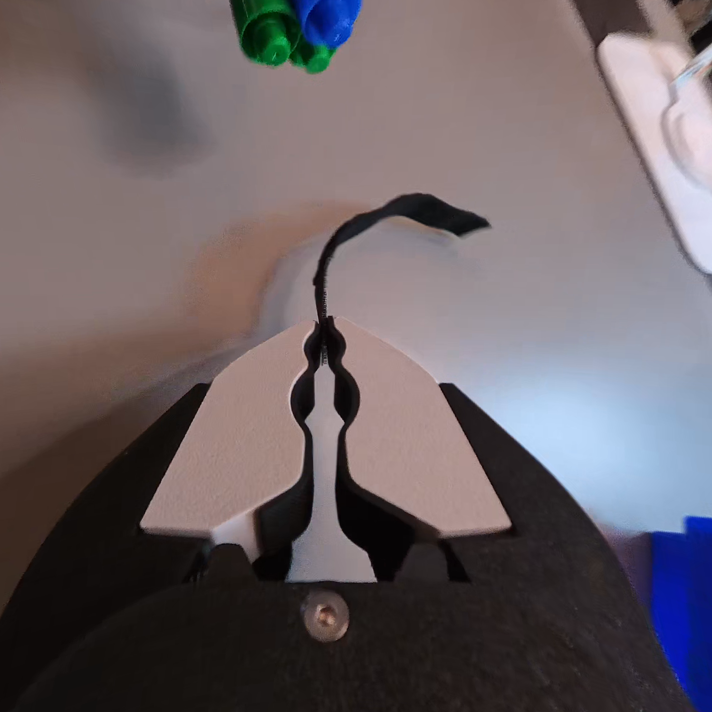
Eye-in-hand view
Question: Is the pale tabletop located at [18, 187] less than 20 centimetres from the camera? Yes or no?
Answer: Yes.

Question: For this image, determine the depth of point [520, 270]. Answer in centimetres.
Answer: Around 24.2 centimetres.

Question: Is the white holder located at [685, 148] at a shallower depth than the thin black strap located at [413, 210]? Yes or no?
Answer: No.

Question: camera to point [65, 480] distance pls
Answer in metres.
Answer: Around 0.119 metres.

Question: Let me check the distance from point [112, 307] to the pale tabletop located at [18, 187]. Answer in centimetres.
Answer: Around 5.4 centimetres.

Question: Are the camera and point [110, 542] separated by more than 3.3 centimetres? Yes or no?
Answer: Yes.

